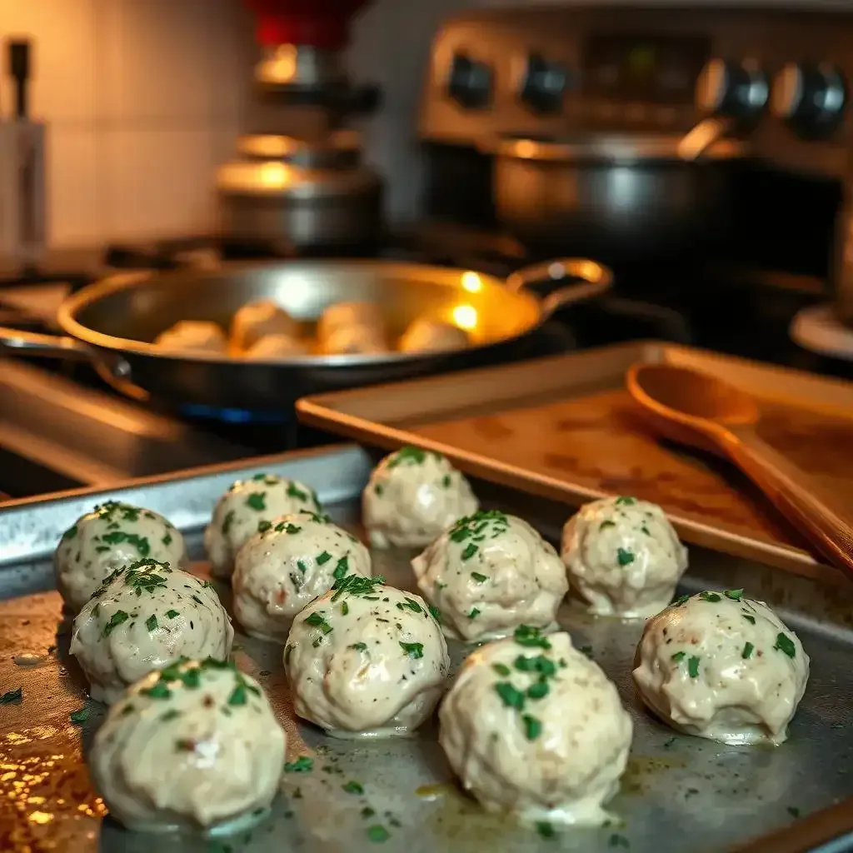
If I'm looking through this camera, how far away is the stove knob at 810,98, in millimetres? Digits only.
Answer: 1482
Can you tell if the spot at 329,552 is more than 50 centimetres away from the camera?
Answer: yes
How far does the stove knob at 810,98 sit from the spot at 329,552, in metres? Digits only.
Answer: 0.604
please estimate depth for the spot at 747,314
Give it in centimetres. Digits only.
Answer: 157.1
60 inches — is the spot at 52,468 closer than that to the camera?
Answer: yes
